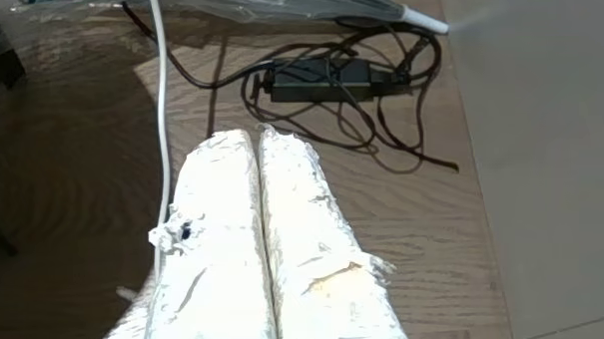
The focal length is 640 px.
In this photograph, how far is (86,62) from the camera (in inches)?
31.79

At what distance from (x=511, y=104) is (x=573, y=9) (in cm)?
13.2

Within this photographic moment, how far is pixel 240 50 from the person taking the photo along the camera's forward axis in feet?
2.58

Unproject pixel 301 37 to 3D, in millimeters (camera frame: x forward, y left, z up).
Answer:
(786, 6, 158)

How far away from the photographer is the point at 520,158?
62.3 centimetres

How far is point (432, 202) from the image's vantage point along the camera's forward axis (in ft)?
2.35

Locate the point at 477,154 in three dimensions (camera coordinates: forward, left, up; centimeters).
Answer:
(72.4, -18.1, 1.6)

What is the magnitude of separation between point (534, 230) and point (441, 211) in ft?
0.40

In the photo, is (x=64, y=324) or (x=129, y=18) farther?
(x=129, y=18)

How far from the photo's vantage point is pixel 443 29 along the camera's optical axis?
765 millimetres

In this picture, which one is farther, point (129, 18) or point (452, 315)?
point (129, 18)

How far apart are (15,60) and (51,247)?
234 mm

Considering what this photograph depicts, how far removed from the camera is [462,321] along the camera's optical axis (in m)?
0.67

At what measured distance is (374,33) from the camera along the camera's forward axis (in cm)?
78.6

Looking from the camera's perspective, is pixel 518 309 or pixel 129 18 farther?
pixel 129 18

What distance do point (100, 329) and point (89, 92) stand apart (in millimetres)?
300

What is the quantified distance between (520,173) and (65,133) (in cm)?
51.0

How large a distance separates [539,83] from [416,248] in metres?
0.21

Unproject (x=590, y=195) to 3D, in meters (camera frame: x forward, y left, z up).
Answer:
(0.509, -0.207, -0.020)

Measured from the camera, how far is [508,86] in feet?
2.08

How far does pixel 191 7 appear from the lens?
75.6cm
